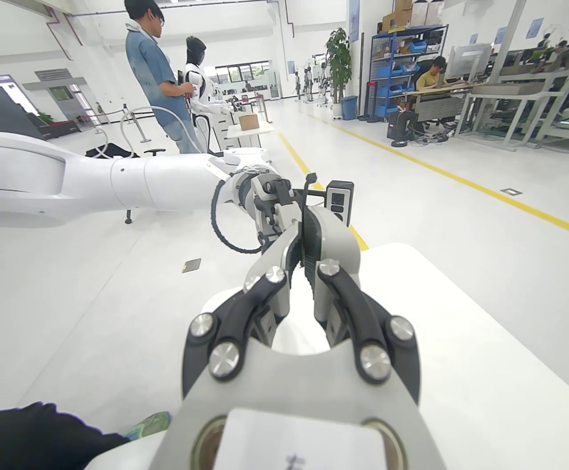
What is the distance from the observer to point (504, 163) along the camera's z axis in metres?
2.403

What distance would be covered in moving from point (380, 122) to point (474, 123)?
5.914 ft

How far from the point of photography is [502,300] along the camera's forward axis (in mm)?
1111

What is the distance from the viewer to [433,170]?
2.471 metres

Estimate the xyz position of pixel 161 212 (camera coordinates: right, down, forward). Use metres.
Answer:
(-1.672, -0.080, 2.348)

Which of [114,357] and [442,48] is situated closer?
[114,357]

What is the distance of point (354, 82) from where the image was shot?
15.788ft

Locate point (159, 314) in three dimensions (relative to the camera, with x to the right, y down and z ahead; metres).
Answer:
(-0.922, 0.613, 1.282)

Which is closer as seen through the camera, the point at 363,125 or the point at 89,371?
the point at 89,371

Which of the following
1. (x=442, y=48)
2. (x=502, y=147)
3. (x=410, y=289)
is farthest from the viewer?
(x=442, y=48)

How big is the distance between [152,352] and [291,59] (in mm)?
7508

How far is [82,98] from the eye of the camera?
201.22 inches

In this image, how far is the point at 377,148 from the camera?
333.3 cm

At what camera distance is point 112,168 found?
294 millimetres

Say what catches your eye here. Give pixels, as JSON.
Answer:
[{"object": "black zip tie", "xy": [306, 191]}]

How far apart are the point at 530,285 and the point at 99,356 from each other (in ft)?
8.204

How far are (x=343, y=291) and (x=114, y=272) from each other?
2223 mm

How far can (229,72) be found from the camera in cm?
577.1
